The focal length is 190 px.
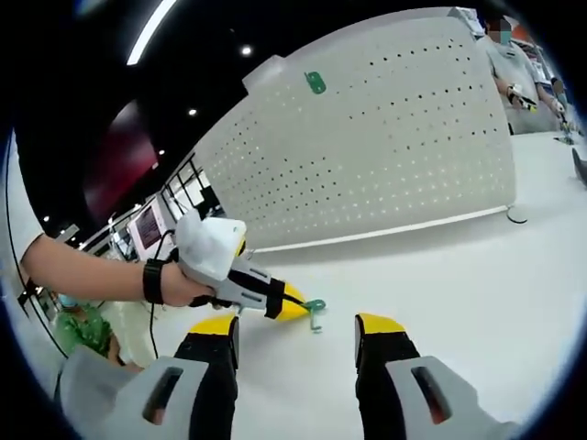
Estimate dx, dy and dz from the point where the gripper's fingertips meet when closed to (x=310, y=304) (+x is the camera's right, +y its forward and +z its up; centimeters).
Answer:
(0.8, 13.5, -5.7)

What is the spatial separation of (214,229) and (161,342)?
14.81 inches

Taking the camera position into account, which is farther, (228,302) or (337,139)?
(337,139)

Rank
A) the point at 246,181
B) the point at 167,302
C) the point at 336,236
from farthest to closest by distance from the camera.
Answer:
the point at 246,181 > the point at 336,236 > the point at 167,302

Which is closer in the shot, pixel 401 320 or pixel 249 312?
pixel 401 320

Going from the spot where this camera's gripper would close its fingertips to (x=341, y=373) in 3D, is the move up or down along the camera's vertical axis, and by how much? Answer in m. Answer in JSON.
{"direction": "down", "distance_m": 0.098}

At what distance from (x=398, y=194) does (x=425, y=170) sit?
0.222 ft

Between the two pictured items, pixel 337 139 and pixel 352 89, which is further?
pixel 337 139

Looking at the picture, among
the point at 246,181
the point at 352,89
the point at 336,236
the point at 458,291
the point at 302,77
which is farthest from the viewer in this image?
the point at 246,181

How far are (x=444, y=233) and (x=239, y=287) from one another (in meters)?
0.336

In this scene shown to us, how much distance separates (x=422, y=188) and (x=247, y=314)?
38.6 centimetres

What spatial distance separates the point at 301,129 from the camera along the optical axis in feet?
1.080

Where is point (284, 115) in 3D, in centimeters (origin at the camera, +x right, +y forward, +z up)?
(-2.3, 32.5, 21.4)

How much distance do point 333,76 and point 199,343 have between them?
14.68 inches

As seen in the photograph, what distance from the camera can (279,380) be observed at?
17.4cm

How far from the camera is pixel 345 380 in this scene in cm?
14.6

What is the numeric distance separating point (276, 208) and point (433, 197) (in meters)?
0.338

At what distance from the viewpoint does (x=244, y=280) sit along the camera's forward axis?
24.7cm

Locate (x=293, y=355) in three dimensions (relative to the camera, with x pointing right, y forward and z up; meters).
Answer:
(-0.004, 0.204, -0.160)

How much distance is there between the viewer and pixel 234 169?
1.477 feet

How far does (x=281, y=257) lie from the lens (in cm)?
48.0

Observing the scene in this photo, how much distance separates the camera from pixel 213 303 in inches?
9.05

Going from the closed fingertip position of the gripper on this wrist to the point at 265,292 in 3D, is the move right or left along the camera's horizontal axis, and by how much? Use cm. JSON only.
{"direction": "left", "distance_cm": 5.3}

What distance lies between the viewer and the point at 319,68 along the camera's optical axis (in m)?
0.249

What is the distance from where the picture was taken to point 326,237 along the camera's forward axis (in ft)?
1.421

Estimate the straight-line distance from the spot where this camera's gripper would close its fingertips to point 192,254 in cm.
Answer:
13.2

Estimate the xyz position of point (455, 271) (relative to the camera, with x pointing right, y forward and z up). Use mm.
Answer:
(213, 191, -60)
